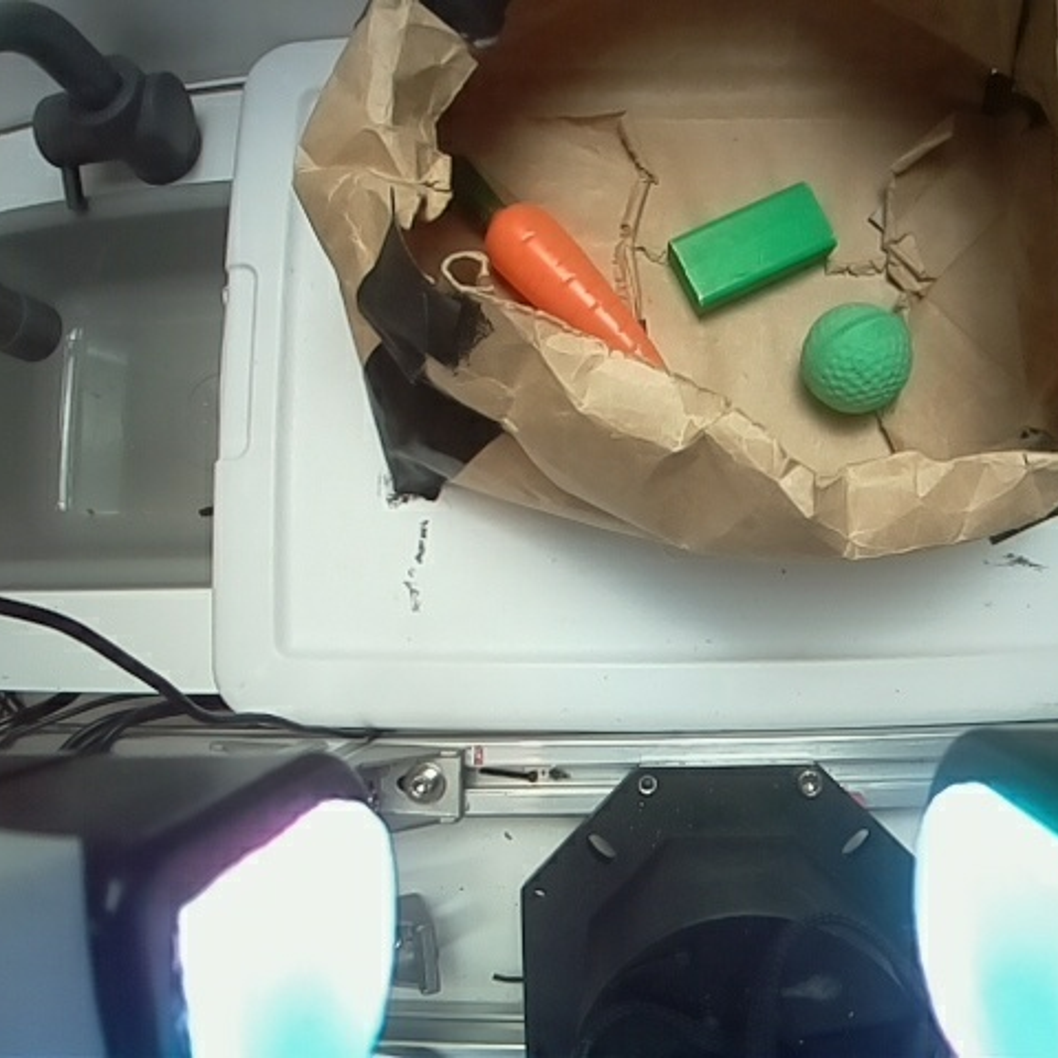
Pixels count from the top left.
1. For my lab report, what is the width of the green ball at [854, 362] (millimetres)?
Approximately 39 mm.
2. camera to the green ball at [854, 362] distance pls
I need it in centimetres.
Approximately 25.5 cm.
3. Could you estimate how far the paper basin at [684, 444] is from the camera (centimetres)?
Approximately 17.6 cm.
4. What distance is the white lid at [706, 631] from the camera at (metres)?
Approximately 0.283 m.
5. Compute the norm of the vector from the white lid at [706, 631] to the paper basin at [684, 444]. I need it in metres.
Approximately 0.123 m.
